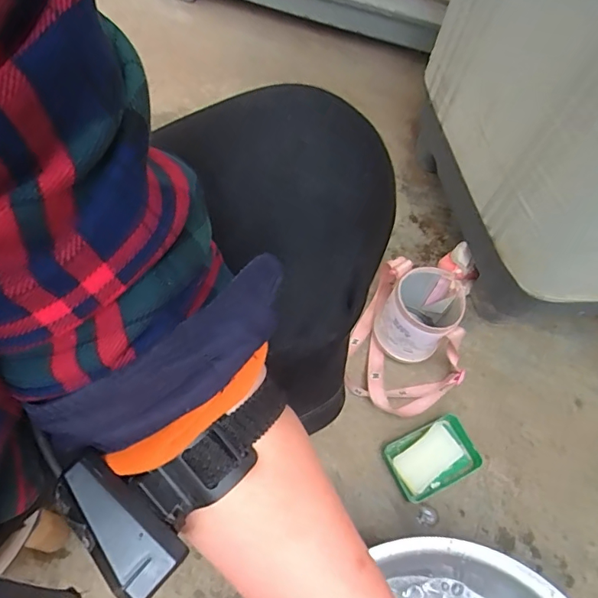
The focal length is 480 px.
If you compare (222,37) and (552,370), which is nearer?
(552,370)

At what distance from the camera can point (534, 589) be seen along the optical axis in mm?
482

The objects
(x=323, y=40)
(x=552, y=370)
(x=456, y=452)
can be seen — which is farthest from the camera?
(x=323, y=40)

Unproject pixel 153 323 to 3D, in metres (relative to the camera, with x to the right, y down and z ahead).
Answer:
(-0.058, 0.010, 0.190)

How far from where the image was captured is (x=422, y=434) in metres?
0.624

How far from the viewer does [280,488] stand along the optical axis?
0.777ft

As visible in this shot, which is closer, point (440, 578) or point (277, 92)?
point (277, 92)

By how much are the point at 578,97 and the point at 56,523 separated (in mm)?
702

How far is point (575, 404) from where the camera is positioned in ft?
2.276

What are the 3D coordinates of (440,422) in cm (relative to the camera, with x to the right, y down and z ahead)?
(18.6, 16.3, 62.8)

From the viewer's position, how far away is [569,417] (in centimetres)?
68.6

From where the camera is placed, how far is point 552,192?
1.713 feet

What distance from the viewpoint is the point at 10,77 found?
0.131 meters

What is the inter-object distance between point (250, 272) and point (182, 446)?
86mm

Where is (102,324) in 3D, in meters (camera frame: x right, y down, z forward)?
(-0.076, 0.010, 0.184)

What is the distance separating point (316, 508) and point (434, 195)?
0.697 meters

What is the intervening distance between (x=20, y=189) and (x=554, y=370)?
745 millimetres

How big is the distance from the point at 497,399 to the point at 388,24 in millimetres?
713

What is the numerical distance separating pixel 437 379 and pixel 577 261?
0.834 ft

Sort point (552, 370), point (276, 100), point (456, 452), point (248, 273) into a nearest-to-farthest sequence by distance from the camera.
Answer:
point (248, 273) < point (276, 100) < point (456, 452) < point (552, 370)

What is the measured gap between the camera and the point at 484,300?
0.727m

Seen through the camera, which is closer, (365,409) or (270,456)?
(270,456)

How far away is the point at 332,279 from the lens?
29.4 cm
